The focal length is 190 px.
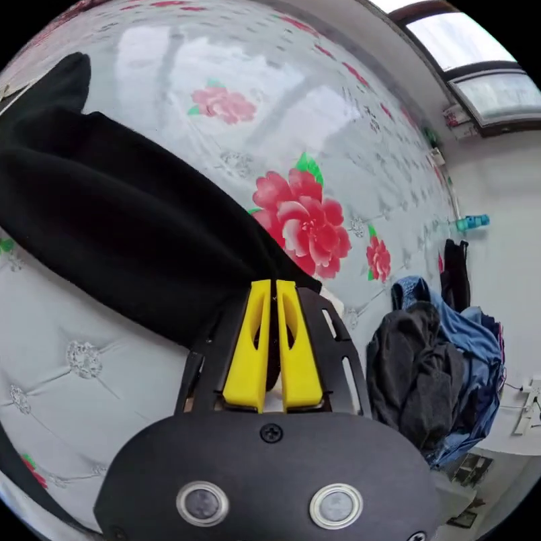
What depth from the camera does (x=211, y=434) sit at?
0.128 feet

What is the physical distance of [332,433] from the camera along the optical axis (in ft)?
0.129

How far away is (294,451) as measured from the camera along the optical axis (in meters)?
0.036

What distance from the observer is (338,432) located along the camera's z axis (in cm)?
3.9

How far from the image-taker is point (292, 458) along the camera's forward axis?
3.4cm

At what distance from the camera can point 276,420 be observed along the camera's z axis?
0.044 meters

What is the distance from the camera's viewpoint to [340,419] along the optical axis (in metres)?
0.043

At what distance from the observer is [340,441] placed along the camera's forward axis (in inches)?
1.45
